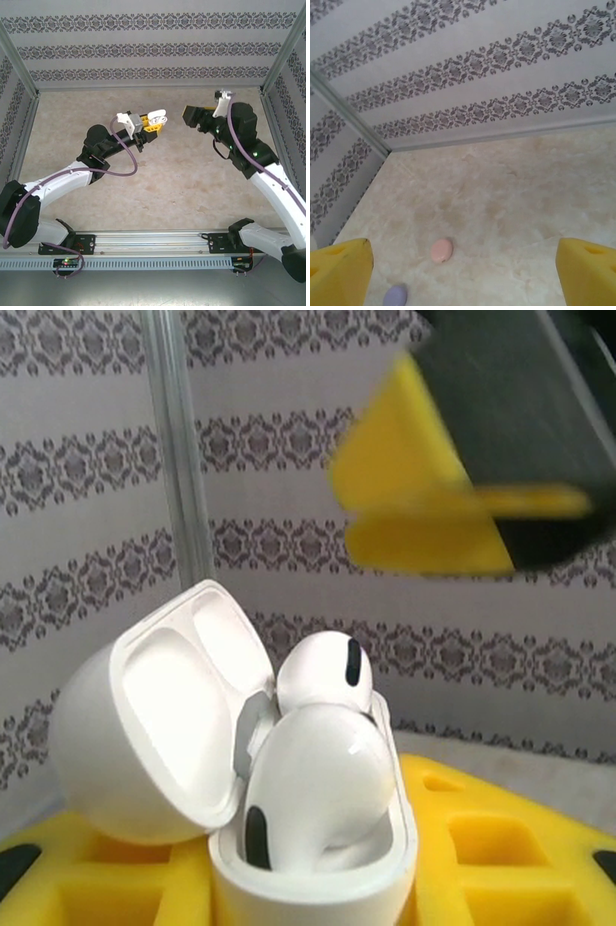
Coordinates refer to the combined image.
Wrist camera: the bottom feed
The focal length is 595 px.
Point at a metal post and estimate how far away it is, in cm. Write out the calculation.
Location: (163, 401)
Endpoints: (153, 396), (191, 391)
Size in the image = √((191 − 153)² + (396 − 391)²) = 38 px
Physical size ≈ 4.8 cm
Distance = focal length × physical size ÷ size in the image = 595 × 4.8 ÷ 38 = 75.2 cm
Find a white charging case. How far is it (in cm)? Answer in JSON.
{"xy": [308, 900], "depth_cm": 5.3}
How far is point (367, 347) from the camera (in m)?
0.653
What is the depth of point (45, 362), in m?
0.620
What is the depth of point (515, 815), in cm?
6.8
